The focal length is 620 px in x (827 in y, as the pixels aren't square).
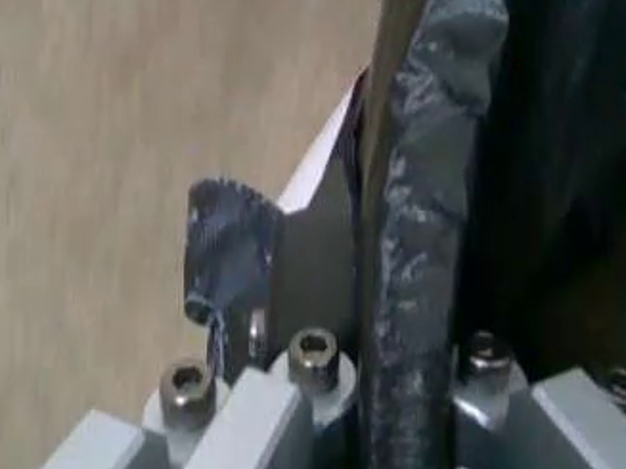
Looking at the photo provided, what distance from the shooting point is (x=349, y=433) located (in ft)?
0.316

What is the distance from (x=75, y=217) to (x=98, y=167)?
3.0 cm

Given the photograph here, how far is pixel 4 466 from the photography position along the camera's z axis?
1.317ft

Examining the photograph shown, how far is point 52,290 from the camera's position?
1.349 ft

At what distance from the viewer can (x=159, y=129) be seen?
1.468ft

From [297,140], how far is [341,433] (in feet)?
1.431

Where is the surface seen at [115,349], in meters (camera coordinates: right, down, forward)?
(-0.139, 0.061, 0.440)

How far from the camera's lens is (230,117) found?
48.2 cm

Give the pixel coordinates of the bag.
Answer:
(435,157)

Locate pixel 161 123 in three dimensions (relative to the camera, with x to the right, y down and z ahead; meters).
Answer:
(-0.110, -0.061, 0.448)

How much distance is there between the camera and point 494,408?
0.306ft

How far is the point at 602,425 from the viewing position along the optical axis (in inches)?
3.08

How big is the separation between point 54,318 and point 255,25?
0.731ft

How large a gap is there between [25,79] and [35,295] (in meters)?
0.105

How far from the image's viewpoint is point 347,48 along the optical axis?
1.805 ft
